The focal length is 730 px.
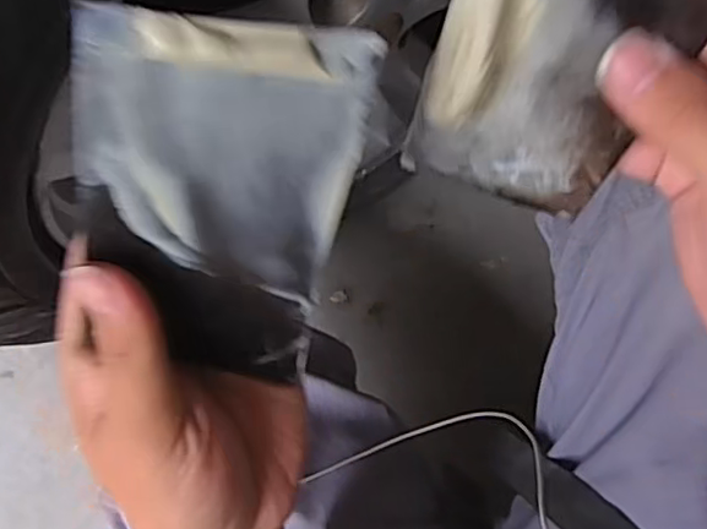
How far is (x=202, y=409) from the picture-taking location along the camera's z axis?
0.231 metres

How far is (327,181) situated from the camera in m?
0.217

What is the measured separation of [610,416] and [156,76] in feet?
1.274

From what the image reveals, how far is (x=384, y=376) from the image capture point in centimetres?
78.1

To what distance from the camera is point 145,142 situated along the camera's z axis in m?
0.194

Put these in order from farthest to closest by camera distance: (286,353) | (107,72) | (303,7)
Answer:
(303,7) > (286,353) > (107,72)

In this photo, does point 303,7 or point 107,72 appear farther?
point 303,7

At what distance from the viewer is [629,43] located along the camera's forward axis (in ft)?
0.733

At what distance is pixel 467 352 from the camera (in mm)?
783

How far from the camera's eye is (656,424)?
0.450 metres

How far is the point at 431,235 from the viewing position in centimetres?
78.5

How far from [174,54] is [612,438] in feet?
1.277

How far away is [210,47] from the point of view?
180mm

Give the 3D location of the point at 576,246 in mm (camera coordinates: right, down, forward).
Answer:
(161, -12, 539)

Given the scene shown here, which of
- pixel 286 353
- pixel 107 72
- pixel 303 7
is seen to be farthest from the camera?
pixel 303 7

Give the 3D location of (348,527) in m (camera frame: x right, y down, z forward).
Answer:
(-0.004, 0.161, 0.440)

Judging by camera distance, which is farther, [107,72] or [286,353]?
[286,353]

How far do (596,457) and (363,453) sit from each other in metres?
0.148

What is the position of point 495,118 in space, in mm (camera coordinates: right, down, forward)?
(51, -53, 271)

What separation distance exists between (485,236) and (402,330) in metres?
0.132

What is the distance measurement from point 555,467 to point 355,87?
35.5 cm

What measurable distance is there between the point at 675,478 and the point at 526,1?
32.6 cm
